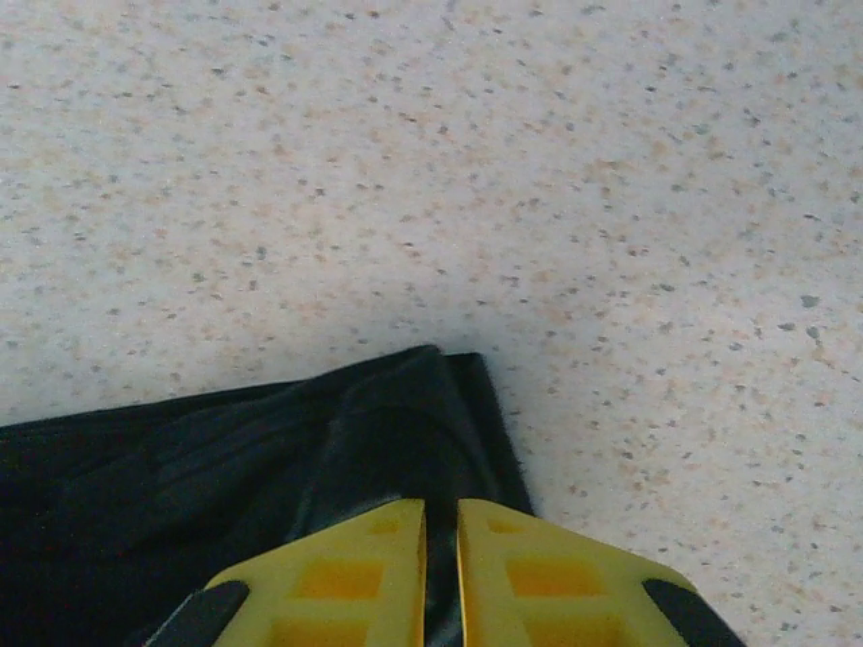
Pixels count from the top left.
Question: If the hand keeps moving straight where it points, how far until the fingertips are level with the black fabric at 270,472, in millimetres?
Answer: 67 millimetres

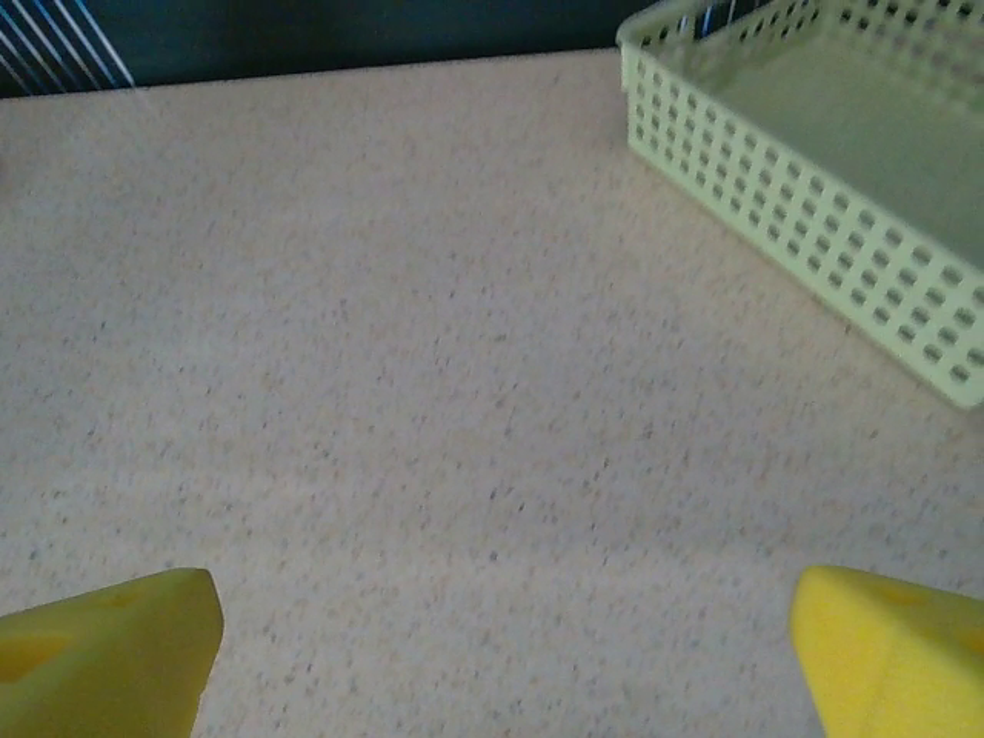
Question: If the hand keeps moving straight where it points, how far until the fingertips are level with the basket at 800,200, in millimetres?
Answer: 253 millimetres

